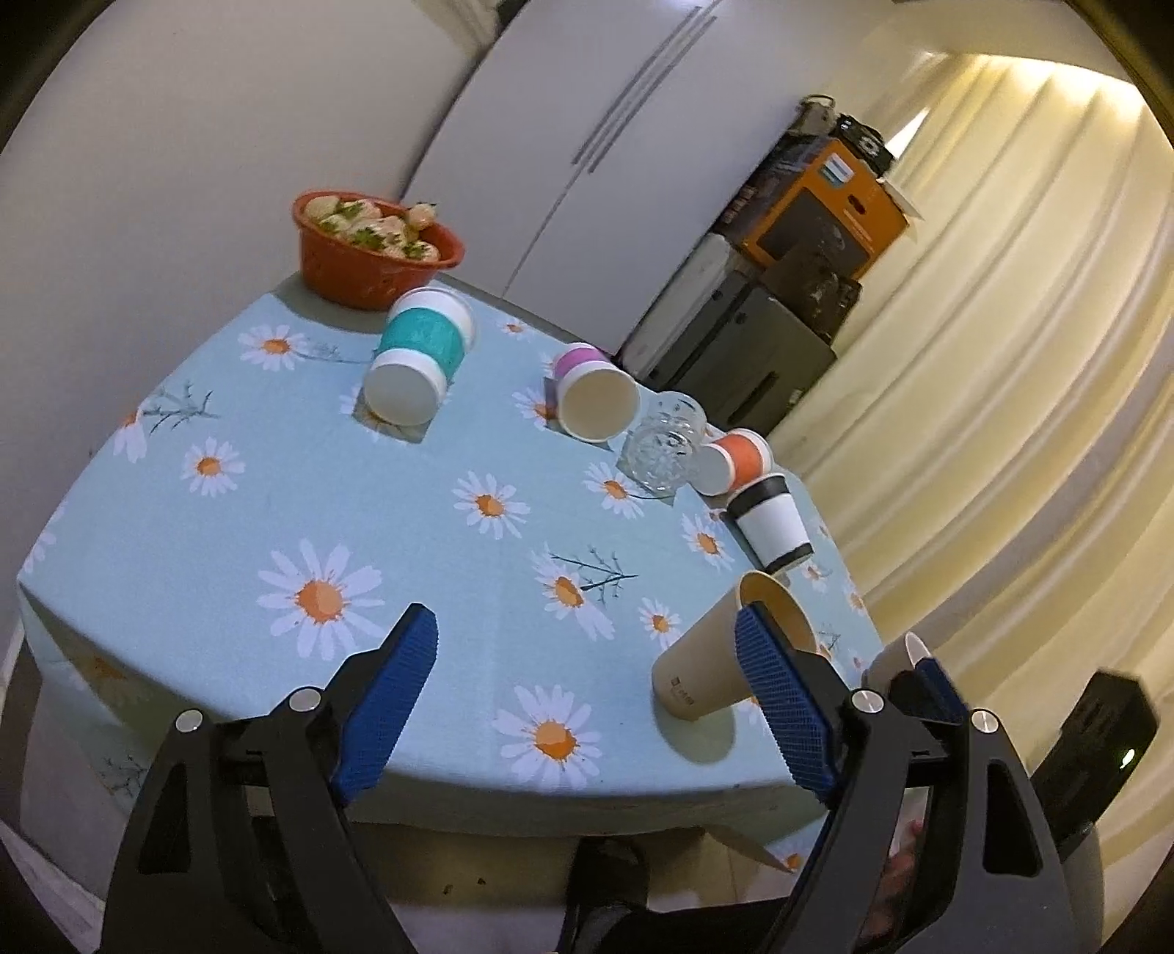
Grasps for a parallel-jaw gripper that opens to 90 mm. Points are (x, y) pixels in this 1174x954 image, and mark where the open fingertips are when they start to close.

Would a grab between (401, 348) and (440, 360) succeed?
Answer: No

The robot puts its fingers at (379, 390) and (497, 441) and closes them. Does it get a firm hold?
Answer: No

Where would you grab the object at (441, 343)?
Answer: [[369, 325], [469, 374]]

